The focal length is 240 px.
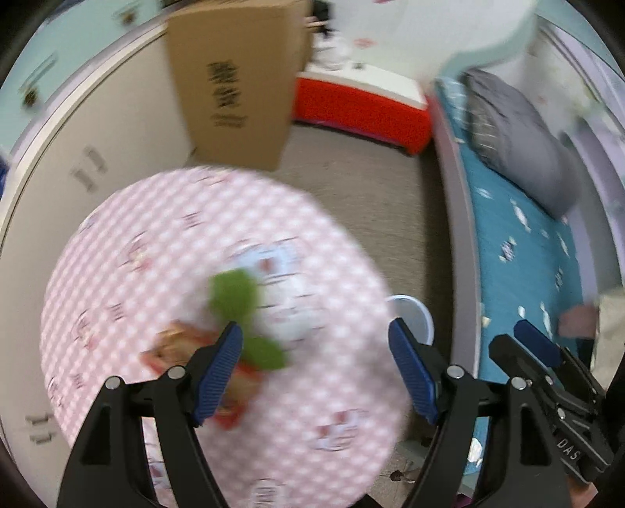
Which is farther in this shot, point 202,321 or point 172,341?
point 202,321

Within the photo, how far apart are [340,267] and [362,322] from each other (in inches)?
2.80

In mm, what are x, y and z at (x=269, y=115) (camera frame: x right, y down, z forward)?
(-179, -584, 825)

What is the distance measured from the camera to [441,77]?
0.97 m

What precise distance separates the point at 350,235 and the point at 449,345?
0.74 meters

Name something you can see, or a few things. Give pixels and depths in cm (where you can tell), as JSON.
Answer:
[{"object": "green crumpled wrapper", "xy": [234, 293], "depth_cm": 22.5}, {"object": "tall cardboard box", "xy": [231, 82], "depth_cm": 65.8}, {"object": "grey pillow", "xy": [520, 133]}, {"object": "blue sheet", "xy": [520, 250], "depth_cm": 73.9}, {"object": "pink checked cloth", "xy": [156, 242], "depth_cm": 26.3}, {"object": "red bench", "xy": [363, 110], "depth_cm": 106.6}]

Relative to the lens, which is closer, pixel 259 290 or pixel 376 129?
pixel 259 290

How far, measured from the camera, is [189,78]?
61.8 cm

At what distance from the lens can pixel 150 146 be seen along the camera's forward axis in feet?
2.26

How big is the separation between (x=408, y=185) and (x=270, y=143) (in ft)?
2.64

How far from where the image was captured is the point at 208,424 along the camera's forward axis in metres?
0.21

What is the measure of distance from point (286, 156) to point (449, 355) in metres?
1.33

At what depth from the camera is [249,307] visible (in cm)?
22.8

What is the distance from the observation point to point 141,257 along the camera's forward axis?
0.832 ft

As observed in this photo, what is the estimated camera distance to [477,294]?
26.45 inches

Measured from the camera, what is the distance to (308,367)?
0.25 metres

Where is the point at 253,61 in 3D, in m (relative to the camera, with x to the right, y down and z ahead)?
(-0.202, -0.666, 0.578)

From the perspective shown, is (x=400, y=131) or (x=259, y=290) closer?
(x=259, y=290)
